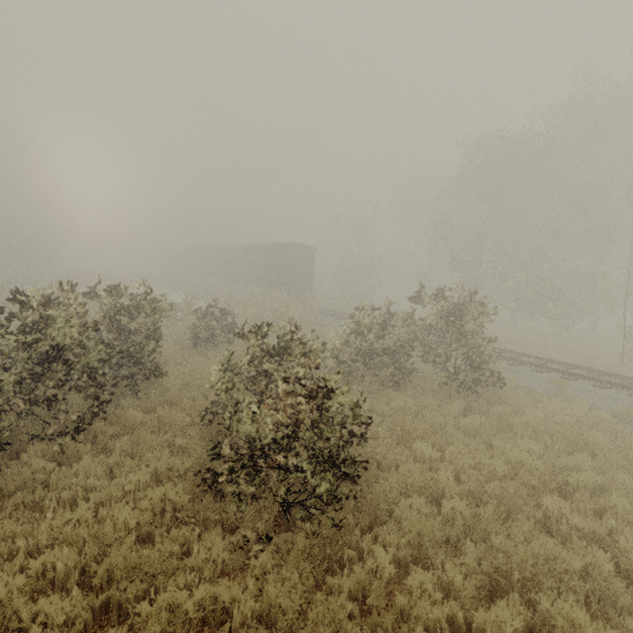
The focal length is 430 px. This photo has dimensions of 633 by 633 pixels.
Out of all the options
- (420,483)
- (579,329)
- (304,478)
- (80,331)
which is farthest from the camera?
(579,329)

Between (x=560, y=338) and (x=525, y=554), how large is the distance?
79.5 feet

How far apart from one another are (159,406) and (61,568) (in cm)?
523

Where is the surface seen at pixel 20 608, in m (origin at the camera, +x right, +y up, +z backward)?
(-2.85, -2.79, -4.45)

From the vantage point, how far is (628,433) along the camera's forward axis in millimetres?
11054

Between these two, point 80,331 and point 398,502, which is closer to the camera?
point 398,502

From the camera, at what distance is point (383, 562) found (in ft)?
17.4

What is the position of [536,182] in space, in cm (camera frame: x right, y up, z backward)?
(1334, 815, -2541)

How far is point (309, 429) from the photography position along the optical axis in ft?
20.8

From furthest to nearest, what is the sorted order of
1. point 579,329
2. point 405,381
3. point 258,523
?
point 579,329 > point 405,381 > point 258,523

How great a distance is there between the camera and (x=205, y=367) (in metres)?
13.7

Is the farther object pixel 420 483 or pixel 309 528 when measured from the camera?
pixel 420 483

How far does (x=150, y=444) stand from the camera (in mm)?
8259

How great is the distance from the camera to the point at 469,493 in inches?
302

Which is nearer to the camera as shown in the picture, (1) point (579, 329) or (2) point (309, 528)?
(2) point (309, 528)

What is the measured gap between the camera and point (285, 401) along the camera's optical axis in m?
5.86

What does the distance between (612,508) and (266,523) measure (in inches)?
225

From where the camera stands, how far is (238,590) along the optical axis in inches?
192

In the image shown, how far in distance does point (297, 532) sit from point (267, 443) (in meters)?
1.14

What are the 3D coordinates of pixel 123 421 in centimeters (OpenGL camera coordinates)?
(-393, -211, -908)

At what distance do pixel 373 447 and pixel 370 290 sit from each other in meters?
31.3

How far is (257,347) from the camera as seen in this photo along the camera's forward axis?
9097 mm
